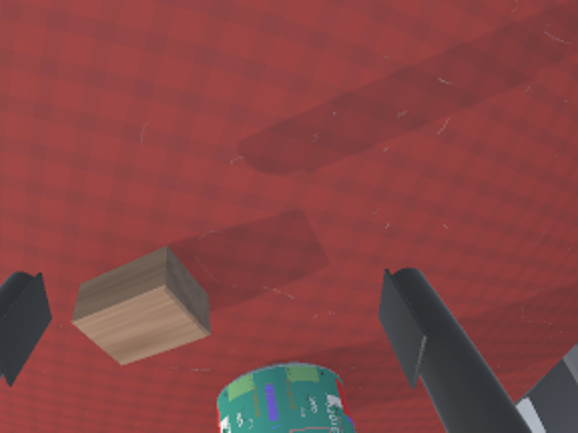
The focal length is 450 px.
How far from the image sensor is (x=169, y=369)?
224 millimetres

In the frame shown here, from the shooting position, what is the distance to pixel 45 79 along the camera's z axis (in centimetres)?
12.4

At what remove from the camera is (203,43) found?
12.8 centimetres

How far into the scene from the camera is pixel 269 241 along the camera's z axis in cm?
18.0

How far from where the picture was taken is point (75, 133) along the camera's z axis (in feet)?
0.450

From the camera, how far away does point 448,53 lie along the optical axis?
5.67 inches

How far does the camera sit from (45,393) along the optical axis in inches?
8.91

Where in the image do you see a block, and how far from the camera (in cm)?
(143, 307), 15.8 cm
